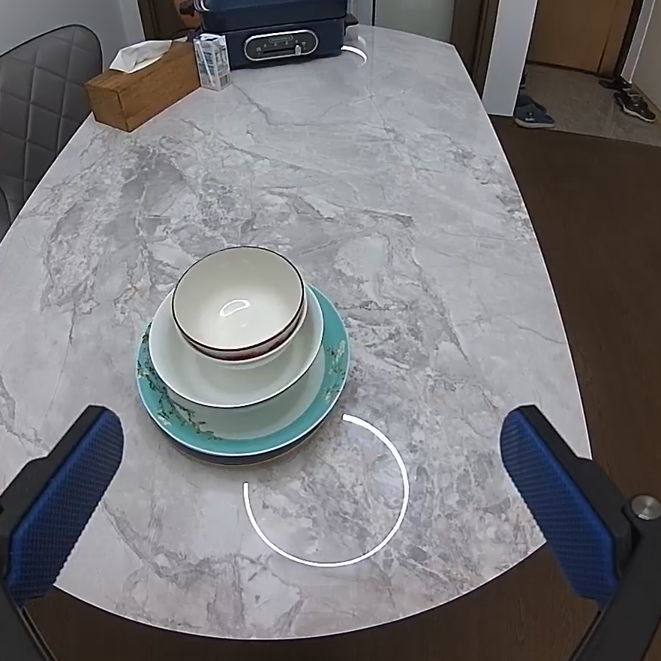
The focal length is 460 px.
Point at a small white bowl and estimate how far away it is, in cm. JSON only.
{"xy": [239, 303], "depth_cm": 40.4}
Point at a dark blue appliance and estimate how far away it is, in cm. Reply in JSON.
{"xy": [272, 12], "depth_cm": 83.1}
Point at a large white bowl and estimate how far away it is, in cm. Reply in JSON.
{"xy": [205, 381], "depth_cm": 37.9}
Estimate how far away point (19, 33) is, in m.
1.079
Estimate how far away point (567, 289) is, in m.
1.501
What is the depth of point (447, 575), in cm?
33.0
